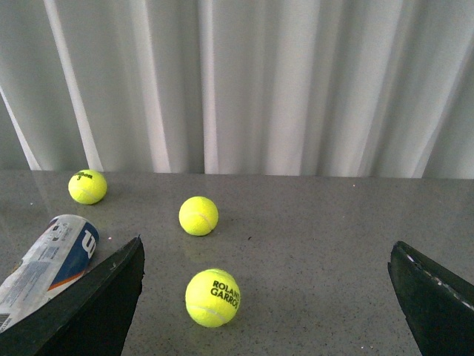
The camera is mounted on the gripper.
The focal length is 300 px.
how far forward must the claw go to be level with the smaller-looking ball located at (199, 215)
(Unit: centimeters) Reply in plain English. In the gripper's forward direction, the gap from the tips to the smaller-looking ball located at (199, 215) measures 32.0 cm.
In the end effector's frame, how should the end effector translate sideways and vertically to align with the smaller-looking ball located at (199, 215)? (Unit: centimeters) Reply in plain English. Aligning the claw with the smaller-looking ball located at (199, 215) in the gripper's own frame takes 7.2 cm to the left and 22.4 cm down.
